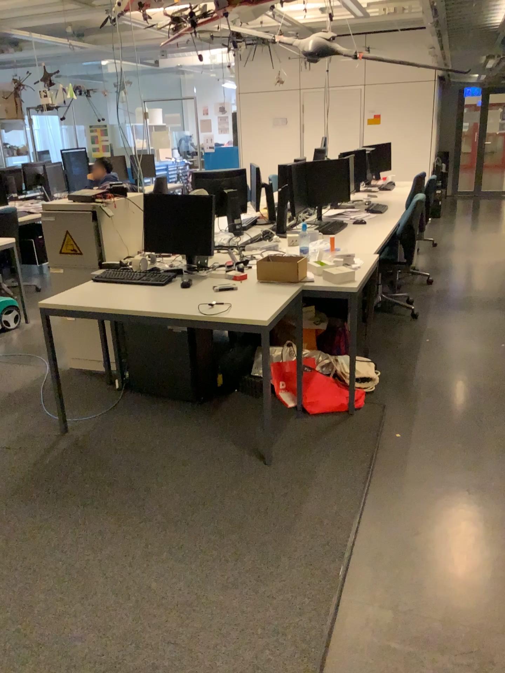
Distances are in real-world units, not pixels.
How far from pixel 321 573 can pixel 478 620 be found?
517mm

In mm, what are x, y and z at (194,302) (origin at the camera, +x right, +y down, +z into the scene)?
(-270, -128, 2668)

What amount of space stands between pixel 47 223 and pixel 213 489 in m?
1.99

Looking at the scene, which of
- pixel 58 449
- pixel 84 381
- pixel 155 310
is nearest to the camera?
pixel 155 310

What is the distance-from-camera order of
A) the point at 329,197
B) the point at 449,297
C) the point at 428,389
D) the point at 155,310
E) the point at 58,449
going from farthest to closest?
the point at 449,297 > the point at 329,197 > the point at 428,389 > the point at 58,449 > the point at 155,310

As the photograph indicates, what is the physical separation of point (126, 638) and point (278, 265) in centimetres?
191

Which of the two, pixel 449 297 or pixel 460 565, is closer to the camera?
pixel 460 565

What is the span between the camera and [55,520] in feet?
7.55

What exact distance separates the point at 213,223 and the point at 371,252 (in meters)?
1.23

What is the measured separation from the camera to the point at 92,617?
1.83 metres

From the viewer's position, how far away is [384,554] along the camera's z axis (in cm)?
205

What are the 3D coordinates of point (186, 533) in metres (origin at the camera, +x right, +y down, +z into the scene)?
(-0.25, 0.80, 2.19)

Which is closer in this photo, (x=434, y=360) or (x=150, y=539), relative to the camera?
(x=150, y=539)

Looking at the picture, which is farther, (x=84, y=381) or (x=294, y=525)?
(x=84, y=381)

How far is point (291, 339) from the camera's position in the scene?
306 cm

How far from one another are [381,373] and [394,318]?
110cm

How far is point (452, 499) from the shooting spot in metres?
2.32

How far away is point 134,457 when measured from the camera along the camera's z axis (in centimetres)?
273

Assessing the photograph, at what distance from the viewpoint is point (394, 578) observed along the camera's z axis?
1.94m

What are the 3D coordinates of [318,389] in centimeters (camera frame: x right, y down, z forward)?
(38, 34, 320)

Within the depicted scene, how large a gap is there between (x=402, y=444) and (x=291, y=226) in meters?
2.03

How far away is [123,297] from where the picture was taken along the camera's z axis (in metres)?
2.79

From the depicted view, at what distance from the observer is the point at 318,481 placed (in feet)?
8.16
